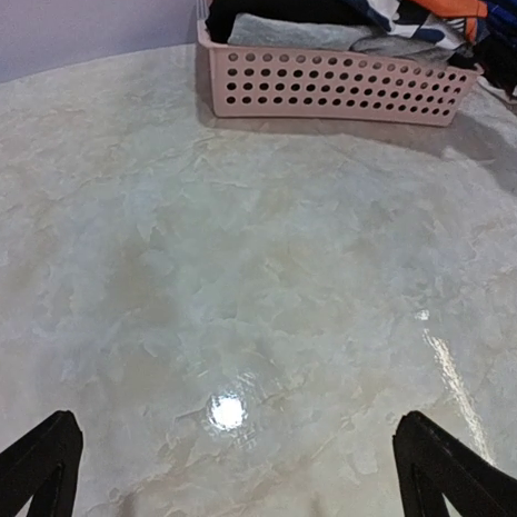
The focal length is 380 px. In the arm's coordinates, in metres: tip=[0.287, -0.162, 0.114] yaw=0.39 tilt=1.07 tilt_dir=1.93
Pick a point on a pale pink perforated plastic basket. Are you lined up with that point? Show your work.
Pale pink perforated plastic basket: pixel (257, 82)
Spot straight below the gripper: (224, 462)
Offset right in the image: about 0.021 m
Offset up in the image: about 0.295 m
Image right, in the arm's axes = (cos(yaw), sin(yaw)) = (cos(0.39), sin(0.39)) = (0.925, 0.380)
Image up, in the arm's axes = (-sin(yaw), cos(yaw)) = (-0.380, 0.925)
Move = offset right * image right + offset up * image up = 0.021 * (0.925, 0.380) + 0.295 * (-0.380, 0.925) = (-0.093, 0.281) m
New position = tip + move = (0.287, -0.162) + (-0.093, 0.281) = (0.194, 0.119) m
Distance to move = sqrt((-0.093)^2 + 0.281^2) = 0.296 m
Lined up (within 0.02 m)? 0.296 >= 0.02, so no
